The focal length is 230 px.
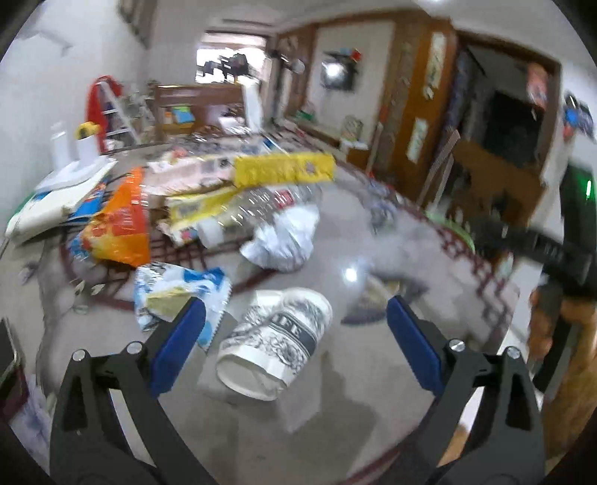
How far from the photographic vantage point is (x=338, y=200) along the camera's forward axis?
16.90 inches

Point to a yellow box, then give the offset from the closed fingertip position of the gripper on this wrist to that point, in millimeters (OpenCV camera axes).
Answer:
(283,168), offset (-16, -113, 137)

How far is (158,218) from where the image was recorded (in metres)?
0.231

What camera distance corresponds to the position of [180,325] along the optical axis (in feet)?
0.274

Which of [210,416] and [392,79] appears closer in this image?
[210,416]

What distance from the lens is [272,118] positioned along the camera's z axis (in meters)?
4.652

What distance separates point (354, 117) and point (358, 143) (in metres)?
0.501

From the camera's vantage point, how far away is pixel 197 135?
70.7 centimetres

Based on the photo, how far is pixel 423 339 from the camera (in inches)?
2.91

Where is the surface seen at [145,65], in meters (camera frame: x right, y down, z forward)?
(-2.005, -2.234, 1.902)

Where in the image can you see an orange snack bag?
[119, 227]

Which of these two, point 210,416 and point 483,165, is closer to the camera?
point 210,416

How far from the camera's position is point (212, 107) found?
681 mm

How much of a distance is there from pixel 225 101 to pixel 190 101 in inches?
4.91

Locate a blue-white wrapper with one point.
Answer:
[179,287]

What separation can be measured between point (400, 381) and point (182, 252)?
0.271 m

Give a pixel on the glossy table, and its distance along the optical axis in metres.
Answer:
[373,403], 0.143 metres

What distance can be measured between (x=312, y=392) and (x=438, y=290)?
8.48 inches

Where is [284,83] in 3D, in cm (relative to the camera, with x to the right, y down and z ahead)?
(-26.8, -318.2, 411.2)

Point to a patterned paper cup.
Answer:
(276, 347)

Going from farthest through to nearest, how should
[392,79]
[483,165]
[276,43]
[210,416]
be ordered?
1. [276,43]
2. [392,79]
3. [483,165]
4. [210,416]

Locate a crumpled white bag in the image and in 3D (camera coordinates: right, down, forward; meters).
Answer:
(283, 242), at (-0.013, 0.009, 0.225)

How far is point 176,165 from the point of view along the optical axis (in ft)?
0.862
